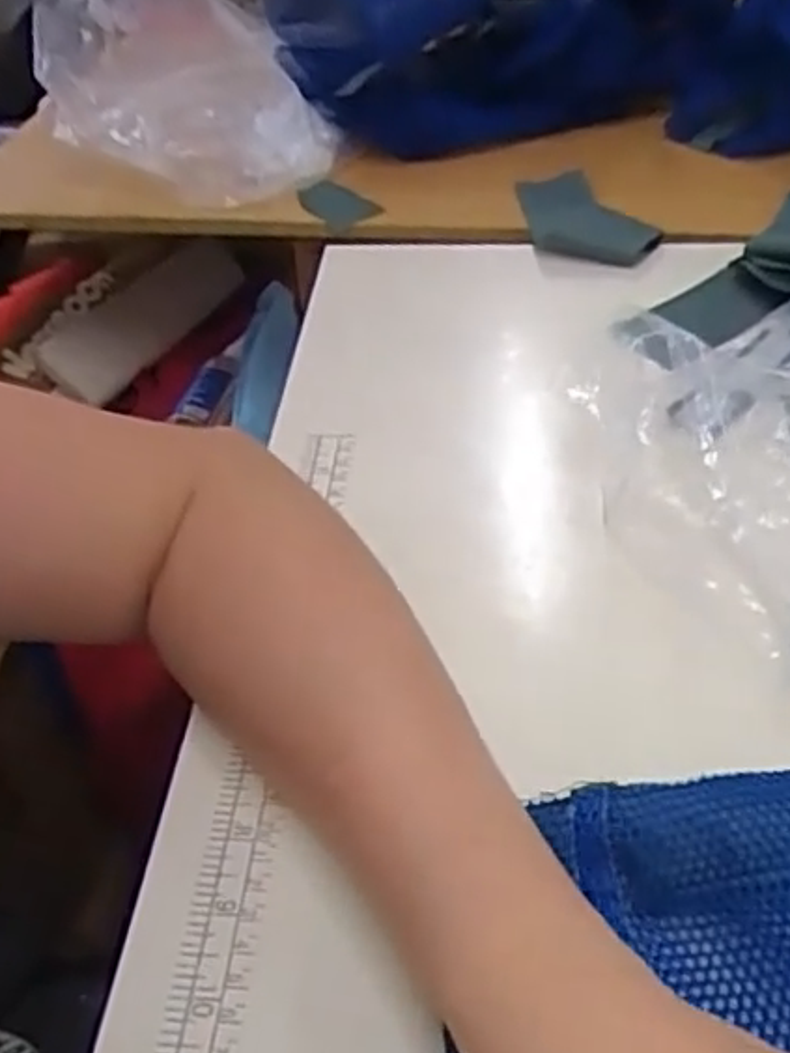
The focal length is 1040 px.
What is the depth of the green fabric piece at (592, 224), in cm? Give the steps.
Opposite edges: (519, 182), (632, 267)
Physical size ~ 8.1 cm
Size in pixels = sqrt((632 - 519)**2 + (267 - 182)**2) = 141 px
Depth = focal length * physical size / size in pixels = 1040 * 8.1 / 141 = 59.7 cm
